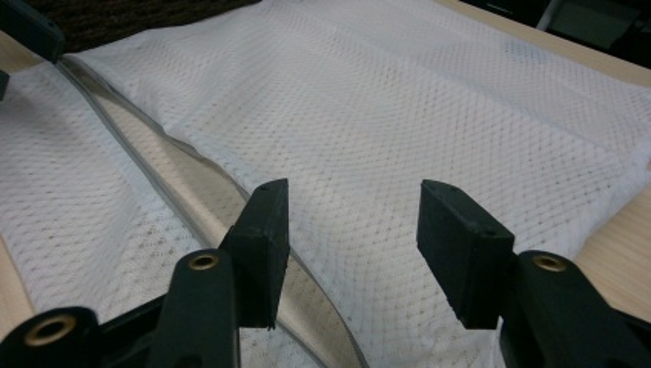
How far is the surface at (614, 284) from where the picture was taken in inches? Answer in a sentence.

It's roughly 7.2 inches from the lens.

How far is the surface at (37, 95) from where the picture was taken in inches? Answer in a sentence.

It's roughly 9.6 inches from the lens.

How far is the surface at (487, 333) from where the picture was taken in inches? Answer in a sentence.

It's roughly 6.0 inches from the lens.

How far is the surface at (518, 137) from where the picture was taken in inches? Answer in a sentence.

It's roughly 9.4 inches from the lens.

